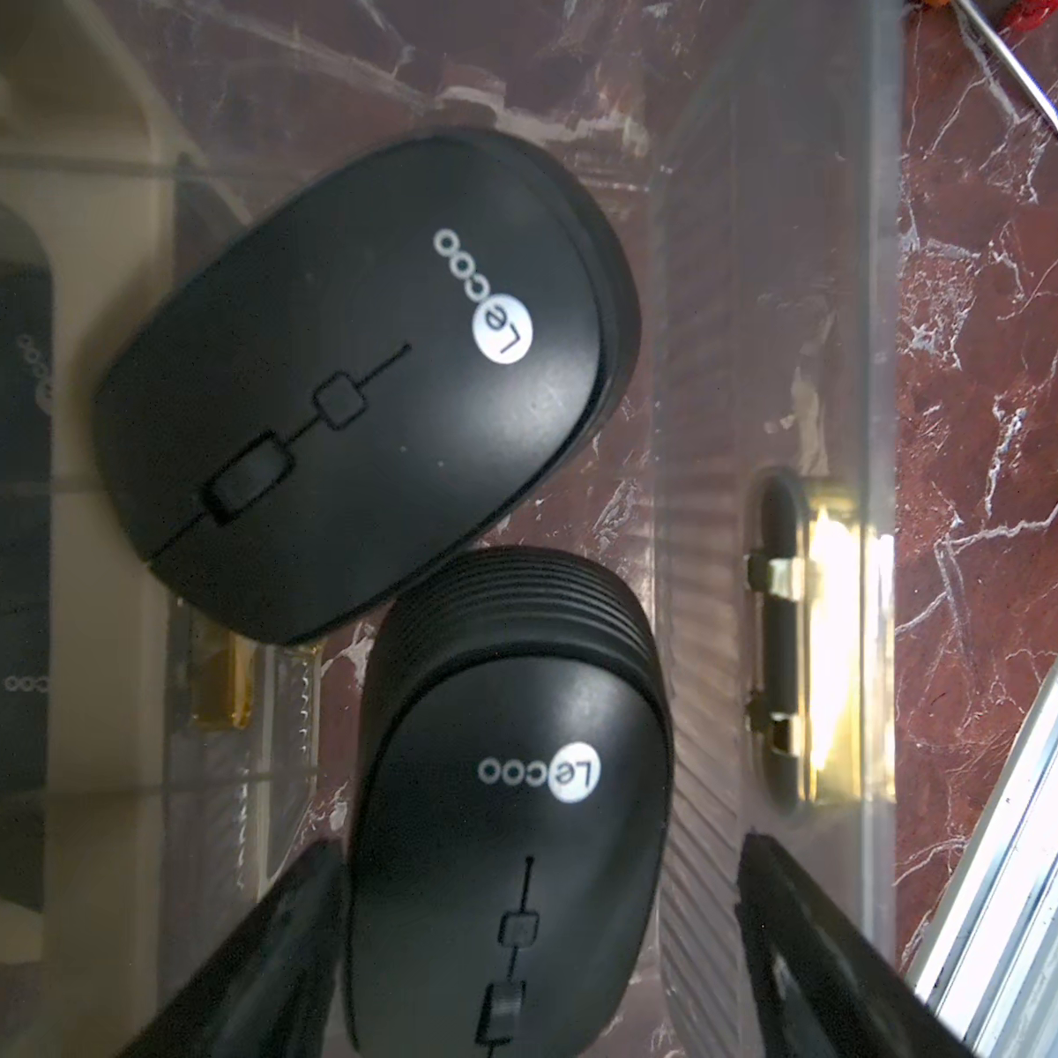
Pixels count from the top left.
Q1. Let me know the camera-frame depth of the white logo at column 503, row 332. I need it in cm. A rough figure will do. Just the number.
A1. 9

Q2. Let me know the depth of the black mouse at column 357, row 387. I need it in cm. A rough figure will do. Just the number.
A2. 9

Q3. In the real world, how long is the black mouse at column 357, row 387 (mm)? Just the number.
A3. 91

